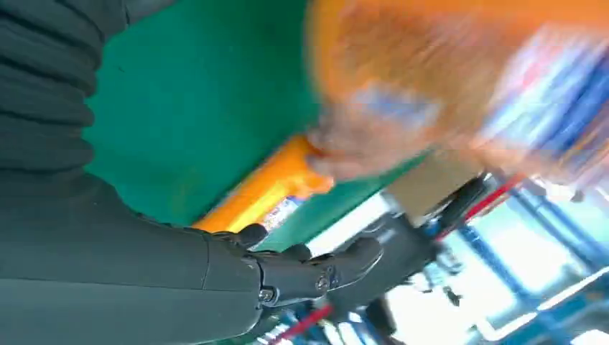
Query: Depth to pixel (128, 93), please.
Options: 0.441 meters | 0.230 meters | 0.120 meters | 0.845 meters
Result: 0.230 meters
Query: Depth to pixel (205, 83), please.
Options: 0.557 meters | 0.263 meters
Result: 0.263 meters
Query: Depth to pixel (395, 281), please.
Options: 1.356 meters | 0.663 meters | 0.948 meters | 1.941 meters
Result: 0.948 meters
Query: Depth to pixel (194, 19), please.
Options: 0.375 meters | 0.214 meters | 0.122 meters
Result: 0.214 meters
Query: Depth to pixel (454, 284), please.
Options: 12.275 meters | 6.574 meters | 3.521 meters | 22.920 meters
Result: 3.521 meters
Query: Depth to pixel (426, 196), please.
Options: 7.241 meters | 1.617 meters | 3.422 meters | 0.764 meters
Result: 0.764 meters
